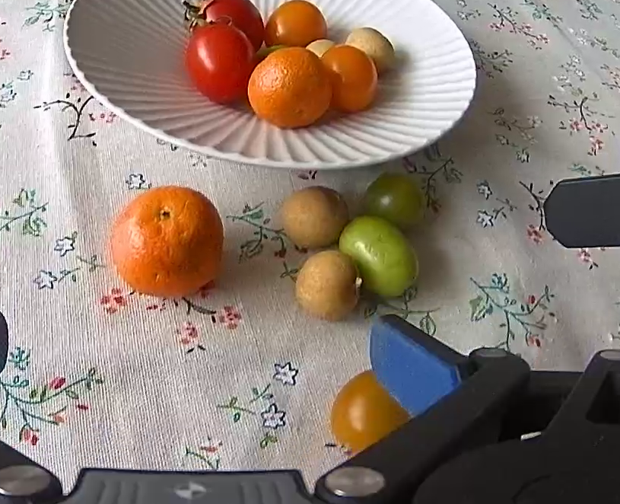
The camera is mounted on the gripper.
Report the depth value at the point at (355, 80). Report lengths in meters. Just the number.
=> 0.248
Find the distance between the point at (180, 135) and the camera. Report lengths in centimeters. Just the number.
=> 20.2
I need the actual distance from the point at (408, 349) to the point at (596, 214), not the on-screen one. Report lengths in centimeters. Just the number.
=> 6.2
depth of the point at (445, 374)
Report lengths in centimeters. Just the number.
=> 10.5
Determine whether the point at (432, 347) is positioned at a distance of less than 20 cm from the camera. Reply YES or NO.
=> YES
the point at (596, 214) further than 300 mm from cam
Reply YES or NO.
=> NO
